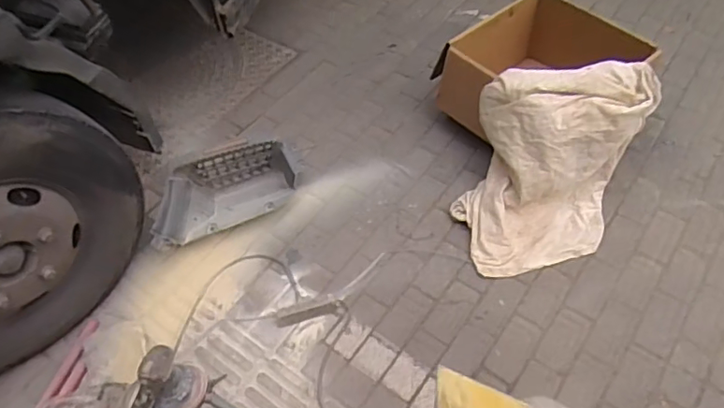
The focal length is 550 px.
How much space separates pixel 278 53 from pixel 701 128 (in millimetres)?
1644

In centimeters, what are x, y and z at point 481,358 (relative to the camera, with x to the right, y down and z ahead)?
(32.6, 42.4, 150.9)

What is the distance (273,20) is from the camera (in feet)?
7.791

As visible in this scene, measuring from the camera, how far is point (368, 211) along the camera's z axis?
1817mm

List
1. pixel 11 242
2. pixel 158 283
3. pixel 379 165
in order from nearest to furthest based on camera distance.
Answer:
1. pixel 11 242
2. pixel 158 283
3. pixel 379 165

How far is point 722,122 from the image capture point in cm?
197.1

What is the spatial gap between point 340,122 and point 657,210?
112.2 cm

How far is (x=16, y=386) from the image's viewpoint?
5.028 feet

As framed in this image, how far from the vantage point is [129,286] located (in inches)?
66.79

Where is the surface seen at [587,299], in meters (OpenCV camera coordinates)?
(0.645, 0.274, 1.575)

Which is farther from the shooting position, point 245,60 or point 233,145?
point 245,60

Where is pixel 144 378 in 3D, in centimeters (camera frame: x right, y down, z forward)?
(-52.7, 42.3, 133.6)

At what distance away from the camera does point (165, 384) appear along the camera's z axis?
54.61 inches

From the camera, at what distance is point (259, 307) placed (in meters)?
1.637

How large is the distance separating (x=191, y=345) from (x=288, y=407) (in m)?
0.350

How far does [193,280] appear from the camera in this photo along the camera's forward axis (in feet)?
5.544

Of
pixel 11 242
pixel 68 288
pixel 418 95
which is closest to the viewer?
pixel 11 242

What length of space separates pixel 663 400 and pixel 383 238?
87.4 centimetres

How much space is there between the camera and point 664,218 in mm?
1728

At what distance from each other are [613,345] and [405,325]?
0.561m

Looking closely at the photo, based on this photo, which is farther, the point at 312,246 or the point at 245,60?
the point at 245,60

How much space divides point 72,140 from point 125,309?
0.584m
